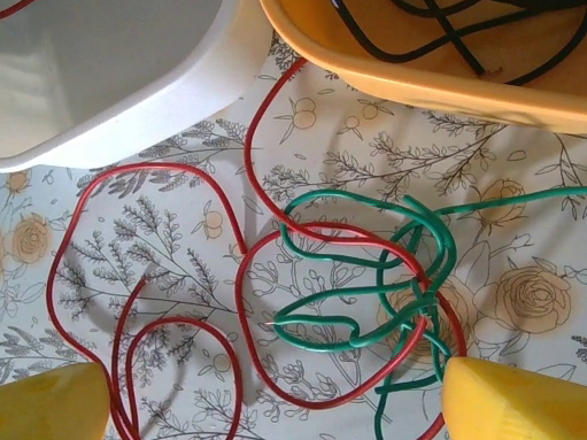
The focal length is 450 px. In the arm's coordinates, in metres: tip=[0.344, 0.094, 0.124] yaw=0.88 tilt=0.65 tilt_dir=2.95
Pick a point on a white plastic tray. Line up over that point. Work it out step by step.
White plastic tray: pixel (153, 40)
Spot straight below the gripper: (360, 321)
Offset right in the picture ≈ -0.103 m
Offset up in the picture ≈ 0.147 m
Picture right, in the arm's axes = (cos(yaw), sin(yaw)) = (cos(0.88), sin(0.88)) = (0.637, 0.771)
Picture up, in the arm's axes = (-sin(yaw), cos(yaw)) = (-0.771, 0.637)
Move = offset right × picture right + offset up × picture up = -0.103 × (0.637, 0.771) + 0.147 × (-0.771, 0.637) = (-0.179, 0.014) m
Target = tip + move = (0.344, 0.094) + (-0.179, 0.014) = (0.165, 0.108) m
Distance to move = √((-0.179)² + 0.014²) = 0.180 m
Lined up before moving (within 0.02 m)? 0.180 ≥ 0.02, so no
